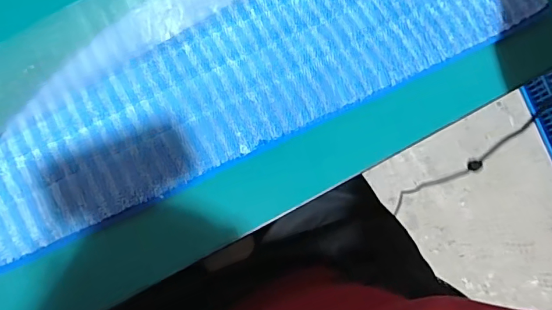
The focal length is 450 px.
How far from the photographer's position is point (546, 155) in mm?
1204

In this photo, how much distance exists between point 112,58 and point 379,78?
22.4 centimetres

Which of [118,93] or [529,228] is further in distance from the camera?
[529,228]

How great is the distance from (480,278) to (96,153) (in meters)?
1.021

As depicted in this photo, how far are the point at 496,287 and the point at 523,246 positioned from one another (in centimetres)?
12.9

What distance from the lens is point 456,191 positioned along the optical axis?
1151 mm

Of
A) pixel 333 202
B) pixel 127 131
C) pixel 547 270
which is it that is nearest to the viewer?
pixel 127 131

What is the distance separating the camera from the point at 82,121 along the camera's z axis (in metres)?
0.349

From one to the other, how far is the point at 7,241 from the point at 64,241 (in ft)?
0.130

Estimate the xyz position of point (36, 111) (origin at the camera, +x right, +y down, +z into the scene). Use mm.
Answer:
(-191, -34, 347)

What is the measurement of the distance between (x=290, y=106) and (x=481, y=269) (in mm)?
934

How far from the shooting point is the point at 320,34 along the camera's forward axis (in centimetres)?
38.5

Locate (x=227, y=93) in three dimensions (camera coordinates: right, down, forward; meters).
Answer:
(-0.040, -0.050, 0.364)

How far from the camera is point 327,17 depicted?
0.390 m

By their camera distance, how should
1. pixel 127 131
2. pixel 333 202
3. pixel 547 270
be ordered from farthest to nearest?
1. pixel 547 270
2. pixel 333 202
3. pixel 127 131

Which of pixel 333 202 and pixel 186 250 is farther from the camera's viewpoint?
pixel 333 202

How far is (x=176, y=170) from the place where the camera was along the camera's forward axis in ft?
1.151

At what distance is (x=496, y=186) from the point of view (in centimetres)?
116.9

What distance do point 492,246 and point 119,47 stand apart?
105.6 cm

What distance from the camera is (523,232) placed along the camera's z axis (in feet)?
3.794

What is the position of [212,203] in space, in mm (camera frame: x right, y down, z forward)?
(-52, 39, 369)

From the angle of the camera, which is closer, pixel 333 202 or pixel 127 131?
pixel 127 131

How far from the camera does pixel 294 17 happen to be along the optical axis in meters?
0.386
